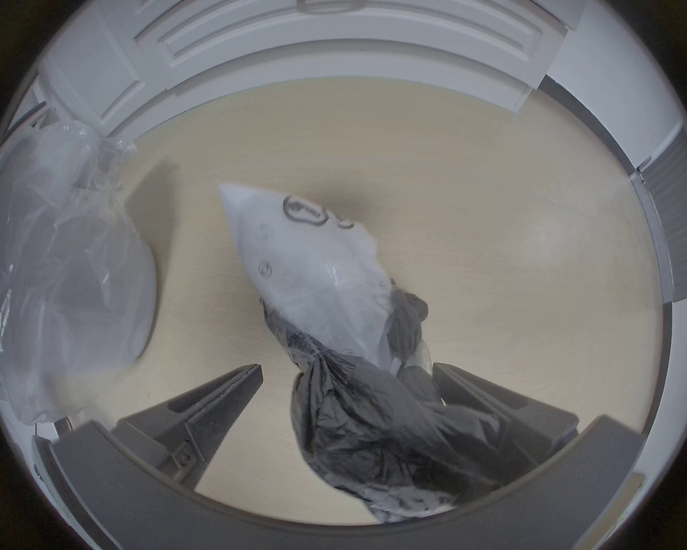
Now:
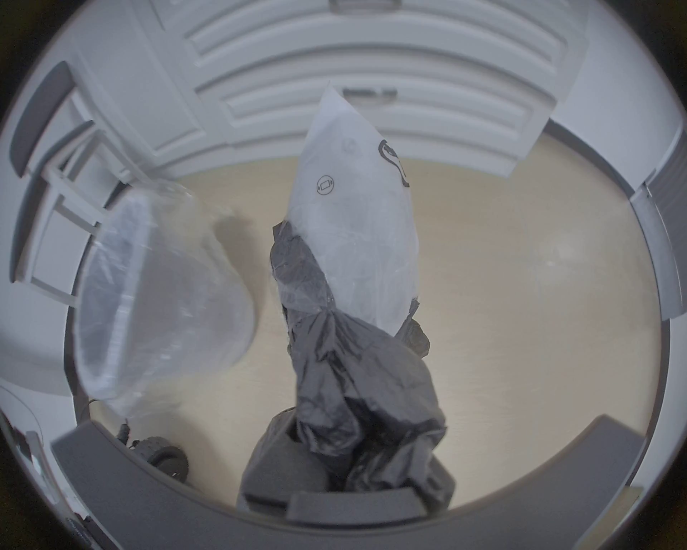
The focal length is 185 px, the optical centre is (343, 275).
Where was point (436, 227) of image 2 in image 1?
[433, 146]
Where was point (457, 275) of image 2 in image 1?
[474, 212]
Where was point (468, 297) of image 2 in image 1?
[495, 247]
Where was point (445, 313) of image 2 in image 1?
[462, 273]
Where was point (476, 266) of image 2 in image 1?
[500, 203]
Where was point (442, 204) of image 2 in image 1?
[438, 122]
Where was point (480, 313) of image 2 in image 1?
[514, 275]
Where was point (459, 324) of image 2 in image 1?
[486, 294]
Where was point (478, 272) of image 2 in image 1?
[503, 212]
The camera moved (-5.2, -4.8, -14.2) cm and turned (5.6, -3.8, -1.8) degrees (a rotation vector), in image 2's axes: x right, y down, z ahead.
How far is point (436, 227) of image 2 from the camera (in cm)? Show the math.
Same point in image 1: (433, 146)
Lens distortion: too large to triangulate
Depth ~ 34.7 cm
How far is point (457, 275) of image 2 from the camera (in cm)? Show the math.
Same point in image 1: (474, 212)
Lens distortion: too large to triangulate
Depth ~ 31.2 cm
